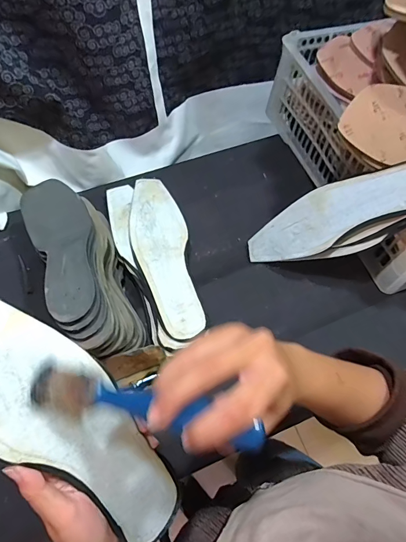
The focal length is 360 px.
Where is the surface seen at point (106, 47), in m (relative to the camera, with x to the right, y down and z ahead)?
(-0.157, -0.360, 0.595)

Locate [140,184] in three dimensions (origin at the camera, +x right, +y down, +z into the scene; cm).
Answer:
(-10.6, -14.6, 61.6)

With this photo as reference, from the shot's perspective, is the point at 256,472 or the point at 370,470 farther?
the point at 256,472

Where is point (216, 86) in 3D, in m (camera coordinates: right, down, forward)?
(0.029, -0.413, 0.828)

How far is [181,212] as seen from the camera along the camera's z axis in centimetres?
59.4

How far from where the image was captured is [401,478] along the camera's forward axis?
253 millimetres

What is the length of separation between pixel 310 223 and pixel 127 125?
42.2 cm

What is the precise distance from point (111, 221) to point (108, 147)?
10.49 inches

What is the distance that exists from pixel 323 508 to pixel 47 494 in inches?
7.64

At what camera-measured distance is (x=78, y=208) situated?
487 mm

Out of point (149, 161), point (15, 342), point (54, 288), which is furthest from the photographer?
point (149, 161)

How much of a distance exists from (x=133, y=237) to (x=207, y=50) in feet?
1.448

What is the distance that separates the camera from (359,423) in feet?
1.090

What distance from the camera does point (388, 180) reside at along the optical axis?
1.510 feet

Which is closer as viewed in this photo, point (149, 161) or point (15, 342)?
point (15, 342)

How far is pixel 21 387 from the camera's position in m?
0.252

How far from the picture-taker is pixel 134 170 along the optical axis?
31.37 inches

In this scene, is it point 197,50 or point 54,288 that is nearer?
point 54,288

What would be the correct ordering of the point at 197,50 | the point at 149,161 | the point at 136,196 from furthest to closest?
the point at 149,161
the point at 197,50
the point at 136,196

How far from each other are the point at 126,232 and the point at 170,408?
0.394m

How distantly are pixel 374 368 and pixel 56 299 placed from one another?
342 mm

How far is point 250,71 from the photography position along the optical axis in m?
0.845

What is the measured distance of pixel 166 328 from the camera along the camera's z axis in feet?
1.618
